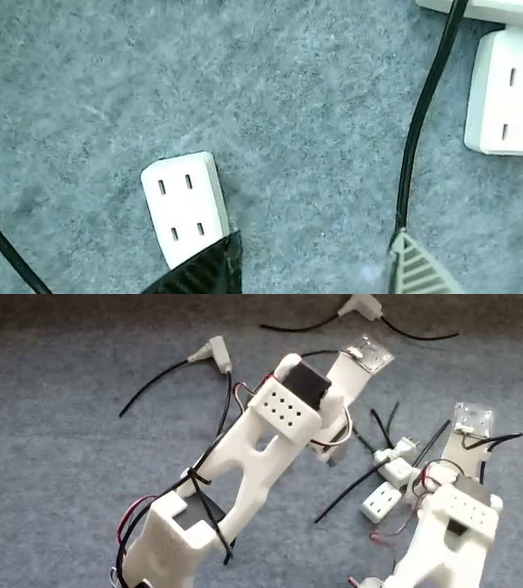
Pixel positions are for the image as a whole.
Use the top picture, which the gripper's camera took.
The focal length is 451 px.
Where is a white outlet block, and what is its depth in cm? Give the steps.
Pixel: (182, 206)
Endpoints: (152, 218), (222, 198)
Span in the image = √((222 − 152)² + (218 − 198)²) = 73 px
True span ≈ 3.2 cm
Depth = focal length × true span / span in the image = 451 × 3.2 / 73 = 19.8 cm
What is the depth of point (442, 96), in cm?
20.2
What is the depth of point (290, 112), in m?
0.205
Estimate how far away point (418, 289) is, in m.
0.103
